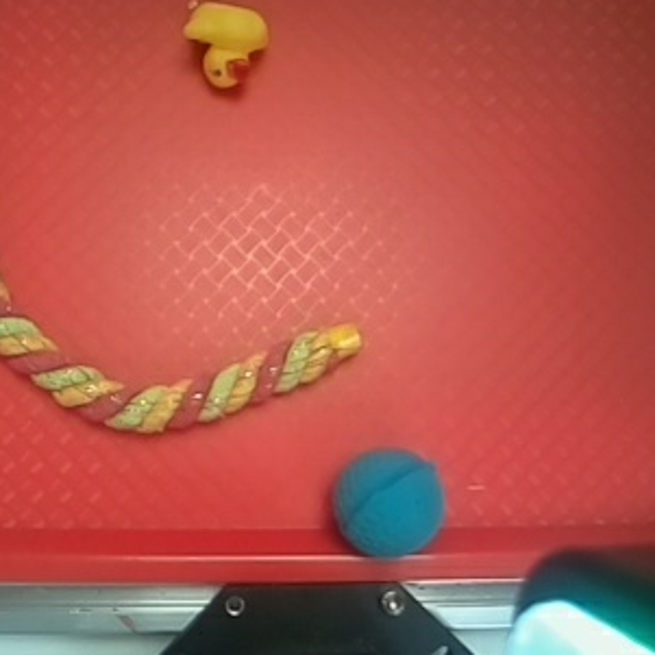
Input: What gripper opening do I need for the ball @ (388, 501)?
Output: ~3.9 centimeters.
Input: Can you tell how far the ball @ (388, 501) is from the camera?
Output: ~24.5 centimeters.
